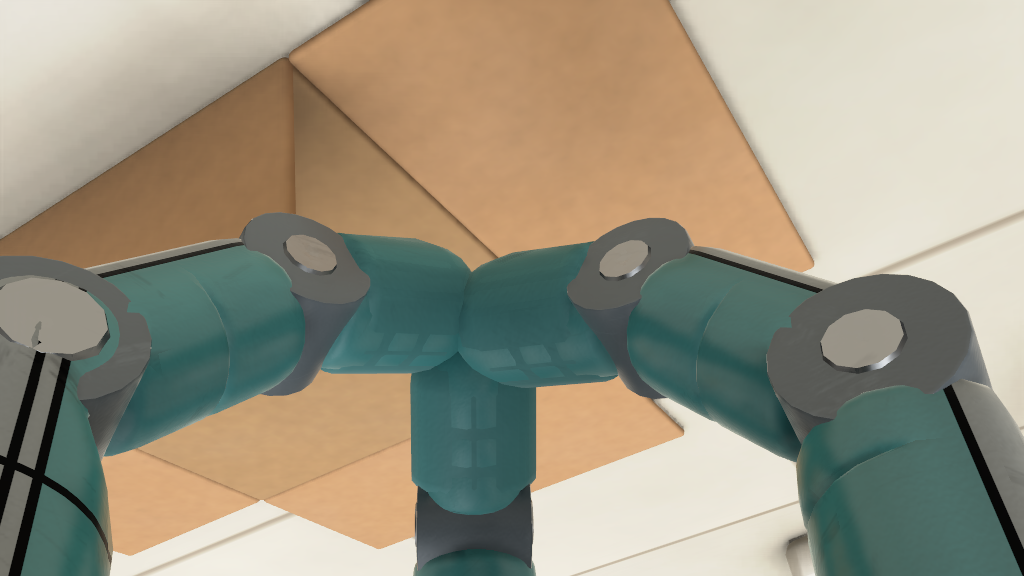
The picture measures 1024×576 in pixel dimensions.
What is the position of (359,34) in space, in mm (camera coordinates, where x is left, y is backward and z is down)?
(29, -171, -49)

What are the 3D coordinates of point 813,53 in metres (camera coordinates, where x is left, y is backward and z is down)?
(-0.065, -0.193, -0.051)

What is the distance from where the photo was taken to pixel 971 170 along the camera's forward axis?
9.05 inches

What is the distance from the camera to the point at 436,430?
0.123 m

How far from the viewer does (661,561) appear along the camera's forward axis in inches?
17.02

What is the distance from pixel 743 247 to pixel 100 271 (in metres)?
0.184

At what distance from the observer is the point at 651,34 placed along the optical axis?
18.0 cm

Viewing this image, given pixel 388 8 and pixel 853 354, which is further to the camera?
pixel 388 8

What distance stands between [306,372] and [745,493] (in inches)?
12.09

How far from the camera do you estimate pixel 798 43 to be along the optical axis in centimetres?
19.0

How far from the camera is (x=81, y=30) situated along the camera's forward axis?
0.546ft

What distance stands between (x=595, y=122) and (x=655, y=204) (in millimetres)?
33

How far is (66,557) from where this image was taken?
6.3 centimetres

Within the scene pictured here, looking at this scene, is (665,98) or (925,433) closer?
(925,433)

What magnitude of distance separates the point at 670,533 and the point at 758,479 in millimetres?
57

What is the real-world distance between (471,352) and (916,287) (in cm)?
5.7

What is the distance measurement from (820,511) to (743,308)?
2.4cm

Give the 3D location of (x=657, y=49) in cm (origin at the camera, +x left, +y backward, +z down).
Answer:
(-3.0, -18.3, -4.9)

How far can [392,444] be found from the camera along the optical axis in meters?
0.301

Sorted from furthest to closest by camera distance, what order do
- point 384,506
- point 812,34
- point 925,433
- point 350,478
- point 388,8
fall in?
point 384,506
point 350,478
point 812,34
point 388,8
point 925,433

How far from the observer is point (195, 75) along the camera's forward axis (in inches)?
6.99

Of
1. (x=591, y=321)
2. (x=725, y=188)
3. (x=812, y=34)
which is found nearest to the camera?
(x=591, y=321)

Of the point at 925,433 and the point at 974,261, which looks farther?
the point at 974,261
